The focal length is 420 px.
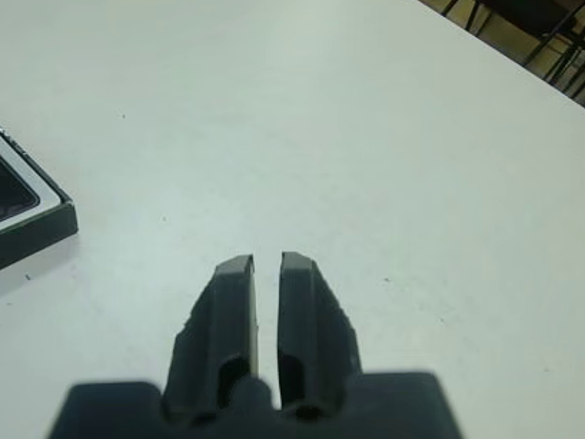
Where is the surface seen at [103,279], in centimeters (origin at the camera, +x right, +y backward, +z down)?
(-9.2, -19.9, 2.9)

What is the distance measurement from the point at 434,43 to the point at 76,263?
1.479 feet

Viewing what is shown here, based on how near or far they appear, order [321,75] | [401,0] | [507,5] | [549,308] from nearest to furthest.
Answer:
[549,308]
[321,75]
[401,0]
[507,5]

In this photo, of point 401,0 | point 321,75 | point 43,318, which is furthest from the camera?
point 401,0

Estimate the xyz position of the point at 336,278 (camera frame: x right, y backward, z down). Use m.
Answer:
(0.025, -0.243, 0.034)

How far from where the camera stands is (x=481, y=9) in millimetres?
2299

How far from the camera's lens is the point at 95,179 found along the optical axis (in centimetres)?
24.1

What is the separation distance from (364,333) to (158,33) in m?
0.29

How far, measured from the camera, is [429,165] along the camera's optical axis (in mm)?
348

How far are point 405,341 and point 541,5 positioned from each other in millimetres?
2324

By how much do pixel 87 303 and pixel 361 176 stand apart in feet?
0.66

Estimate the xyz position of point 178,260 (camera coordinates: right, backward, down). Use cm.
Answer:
(-6.0, -21.9, 2.2)

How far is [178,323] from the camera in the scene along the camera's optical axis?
0.20 meters

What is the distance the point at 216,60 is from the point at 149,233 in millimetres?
189

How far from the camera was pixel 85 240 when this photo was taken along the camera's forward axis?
0.21 m

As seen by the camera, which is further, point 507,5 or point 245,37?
point 507,5

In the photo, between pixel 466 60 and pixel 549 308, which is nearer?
pixel 549 308

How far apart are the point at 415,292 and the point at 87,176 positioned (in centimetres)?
20.1

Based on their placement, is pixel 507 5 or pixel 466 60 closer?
pixel 466 60

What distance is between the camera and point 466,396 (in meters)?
0.21

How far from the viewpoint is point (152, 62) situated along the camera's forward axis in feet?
1.09

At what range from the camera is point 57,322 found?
0.586ft

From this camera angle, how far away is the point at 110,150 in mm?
259
